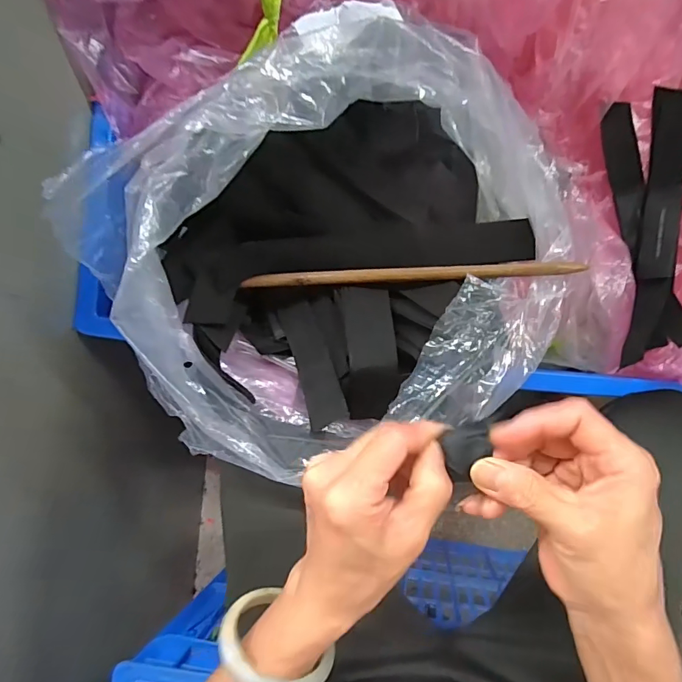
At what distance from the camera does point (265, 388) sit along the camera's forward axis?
47.1 centimetres

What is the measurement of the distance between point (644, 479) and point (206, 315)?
0.394m

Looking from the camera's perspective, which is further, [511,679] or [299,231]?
[299,231]

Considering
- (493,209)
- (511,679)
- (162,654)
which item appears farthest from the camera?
(162,654)

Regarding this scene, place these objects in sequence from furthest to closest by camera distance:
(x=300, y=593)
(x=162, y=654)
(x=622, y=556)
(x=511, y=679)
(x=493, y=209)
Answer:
(x=162, y=654)
(x=493, y=209)
(x=511, y=679)
(x=300, y=593)
(x=622, y=556)

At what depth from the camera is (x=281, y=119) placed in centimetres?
37.9

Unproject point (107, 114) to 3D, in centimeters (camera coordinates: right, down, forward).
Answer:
(-25.5, -24.8, 57.2)

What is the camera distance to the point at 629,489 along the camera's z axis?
19.5 centimetres

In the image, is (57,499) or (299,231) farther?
(57,499)

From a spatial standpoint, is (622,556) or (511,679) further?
(511,679)

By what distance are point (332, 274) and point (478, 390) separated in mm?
180

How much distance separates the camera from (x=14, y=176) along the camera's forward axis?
0.495m

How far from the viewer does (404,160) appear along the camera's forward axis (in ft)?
1.550

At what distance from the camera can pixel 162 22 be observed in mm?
554

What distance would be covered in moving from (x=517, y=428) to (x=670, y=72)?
1.704 ft

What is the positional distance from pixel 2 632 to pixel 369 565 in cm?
49.4

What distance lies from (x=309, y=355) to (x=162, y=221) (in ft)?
0.587

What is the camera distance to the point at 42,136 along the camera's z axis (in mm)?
527

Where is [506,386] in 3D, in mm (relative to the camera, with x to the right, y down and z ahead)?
(154, 44, 395)

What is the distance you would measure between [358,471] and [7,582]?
0.490 metres

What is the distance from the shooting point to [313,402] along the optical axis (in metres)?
0.455

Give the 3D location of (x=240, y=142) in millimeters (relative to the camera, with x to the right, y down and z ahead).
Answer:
(-79, -161, 408)

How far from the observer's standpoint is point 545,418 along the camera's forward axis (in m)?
0.212
